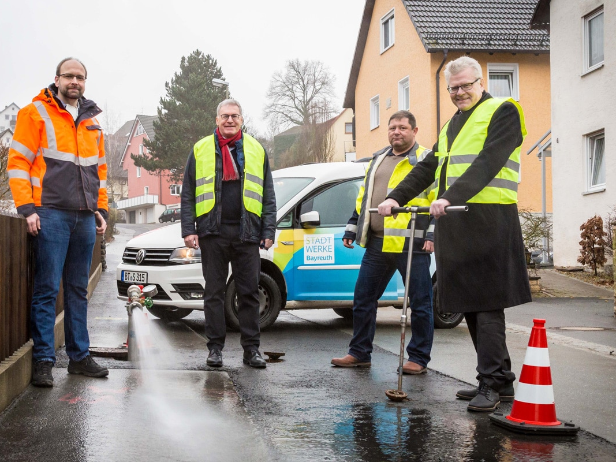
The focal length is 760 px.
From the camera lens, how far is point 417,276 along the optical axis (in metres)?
6.17

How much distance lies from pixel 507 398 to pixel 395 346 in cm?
265

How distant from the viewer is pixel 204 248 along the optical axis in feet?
20.4

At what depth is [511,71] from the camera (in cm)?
2516

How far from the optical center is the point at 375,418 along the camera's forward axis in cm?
442

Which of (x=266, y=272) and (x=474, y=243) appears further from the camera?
(x=266, y=272)

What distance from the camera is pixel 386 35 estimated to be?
29.0m

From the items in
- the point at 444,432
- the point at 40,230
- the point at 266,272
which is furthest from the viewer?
the point at 266,272

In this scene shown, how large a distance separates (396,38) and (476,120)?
23.4 meters

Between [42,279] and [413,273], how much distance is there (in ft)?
9.40

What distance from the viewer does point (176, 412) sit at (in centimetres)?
441

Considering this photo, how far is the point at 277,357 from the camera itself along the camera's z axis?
259 inches

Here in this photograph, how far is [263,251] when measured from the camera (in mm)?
8250

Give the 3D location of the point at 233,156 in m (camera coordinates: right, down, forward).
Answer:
(-0.61, -0.61, 6.23)

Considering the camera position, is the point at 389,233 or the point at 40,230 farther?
the point at 389,233

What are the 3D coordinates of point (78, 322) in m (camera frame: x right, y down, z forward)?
(-1.63, 0.65, 5.37)

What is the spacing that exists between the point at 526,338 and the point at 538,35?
18.8 meters

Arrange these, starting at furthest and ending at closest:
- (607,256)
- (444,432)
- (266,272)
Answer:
(607,256) → (266,272) → (444,432)

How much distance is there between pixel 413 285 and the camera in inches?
243

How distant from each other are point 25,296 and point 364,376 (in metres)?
2.55

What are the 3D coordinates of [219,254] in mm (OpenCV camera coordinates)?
(-722, 196, 6194)

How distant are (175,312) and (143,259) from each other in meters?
1.04

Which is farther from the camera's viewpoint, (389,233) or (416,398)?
(389,233)
